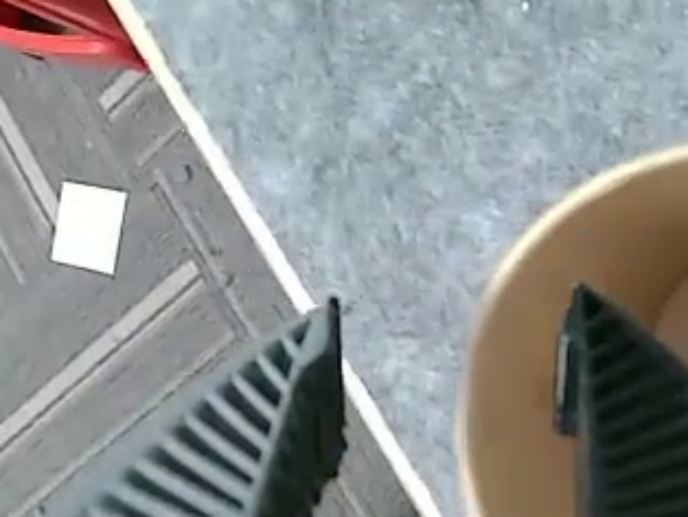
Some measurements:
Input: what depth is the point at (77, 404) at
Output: 115.8cm
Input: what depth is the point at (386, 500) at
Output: 94.2cm
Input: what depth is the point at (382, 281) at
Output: 20.2cm
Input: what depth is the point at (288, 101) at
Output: 20.7cm
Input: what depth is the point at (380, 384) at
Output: 20.4cm
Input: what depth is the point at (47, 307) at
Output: 116.2cm
